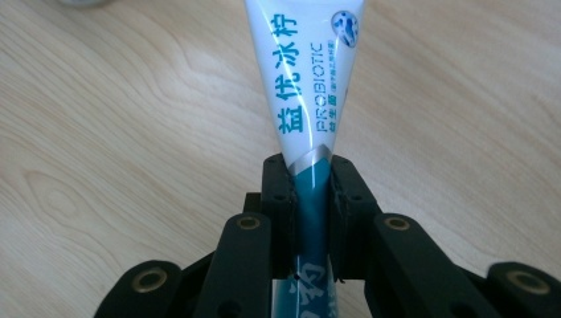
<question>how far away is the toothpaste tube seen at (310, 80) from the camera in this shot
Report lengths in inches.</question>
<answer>3.1 in from the camera.</answer>
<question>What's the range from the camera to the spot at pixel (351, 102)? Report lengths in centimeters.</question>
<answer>Approximately 18.3 cm.</answer>
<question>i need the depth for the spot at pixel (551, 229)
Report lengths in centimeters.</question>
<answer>Looks like 16.5 cm.</answer>
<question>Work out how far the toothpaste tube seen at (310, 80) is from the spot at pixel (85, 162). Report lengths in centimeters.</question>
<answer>Best guess: 17.4 cm.</answer>
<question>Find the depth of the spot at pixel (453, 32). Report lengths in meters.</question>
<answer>About 0.186 m from the camera.</answer>
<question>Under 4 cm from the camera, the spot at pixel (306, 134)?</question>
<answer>nope</answer>
